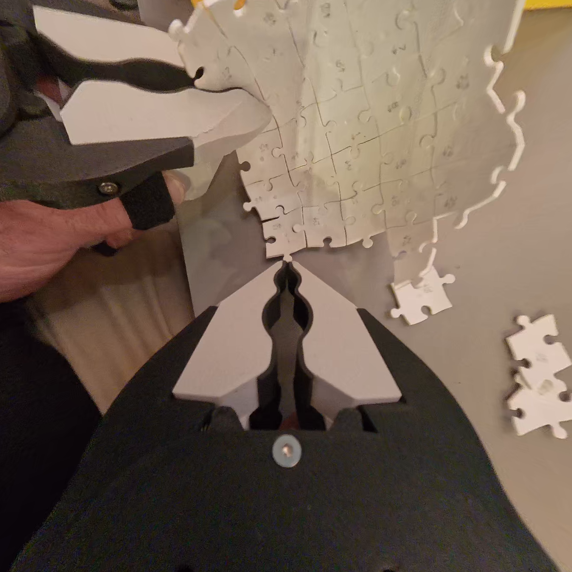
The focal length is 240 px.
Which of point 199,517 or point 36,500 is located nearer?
point 199,517

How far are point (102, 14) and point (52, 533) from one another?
0.556 feet

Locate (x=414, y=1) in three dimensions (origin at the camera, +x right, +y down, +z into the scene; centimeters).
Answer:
(4.4, -9.8, 8.3)

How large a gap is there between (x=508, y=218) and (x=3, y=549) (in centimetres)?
30.7

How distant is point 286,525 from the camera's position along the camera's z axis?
0.132ft

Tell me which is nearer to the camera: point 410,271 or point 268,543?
point 268,543

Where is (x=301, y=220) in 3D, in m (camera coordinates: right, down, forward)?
(0.010, -0.042, 0.152)

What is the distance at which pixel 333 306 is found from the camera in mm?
97

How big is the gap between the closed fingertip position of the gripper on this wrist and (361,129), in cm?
8.2

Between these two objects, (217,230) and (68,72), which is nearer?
(68,72)

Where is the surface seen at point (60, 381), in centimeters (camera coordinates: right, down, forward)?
(-14.8, 6.3, 15.8)

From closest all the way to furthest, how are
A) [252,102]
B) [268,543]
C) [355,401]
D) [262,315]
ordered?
[268,543] < [355,401] < [262,315] < [252,102]

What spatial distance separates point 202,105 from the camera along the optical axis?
0.102 m

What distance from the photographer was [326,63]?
107mm

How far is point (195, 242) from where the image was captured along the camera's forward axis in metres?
0.161

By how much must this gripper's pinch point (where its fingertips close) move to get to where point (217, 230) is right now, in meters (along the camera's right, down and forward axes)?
(-0.046, -0.023, 0.008)

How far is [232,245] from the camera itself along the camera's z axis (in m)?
0.159

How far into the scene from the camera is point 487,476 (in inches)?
1.95

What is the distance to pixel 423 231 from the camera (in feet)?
0.367

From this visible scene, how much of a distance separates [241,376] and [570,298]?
183mm

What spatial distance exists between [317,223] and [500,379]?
5.30 inches

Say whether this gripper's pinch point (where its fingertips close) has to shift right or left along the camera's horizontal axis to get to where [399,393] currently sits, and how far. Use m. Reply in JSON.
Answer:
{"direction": "right", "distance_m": 0.030}

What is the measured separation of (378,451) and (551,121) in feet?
0.717

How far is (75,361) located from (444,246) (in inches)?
9.87

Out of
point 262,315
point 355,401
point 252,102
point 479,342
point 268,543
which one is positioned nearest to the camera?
point 268,543

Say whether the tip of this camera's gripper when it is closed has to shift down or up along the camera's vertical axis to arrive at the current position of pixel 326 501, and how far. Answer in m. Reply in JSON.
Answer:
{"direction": "down", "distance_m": 0.053}

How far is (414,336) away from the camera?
140 mm
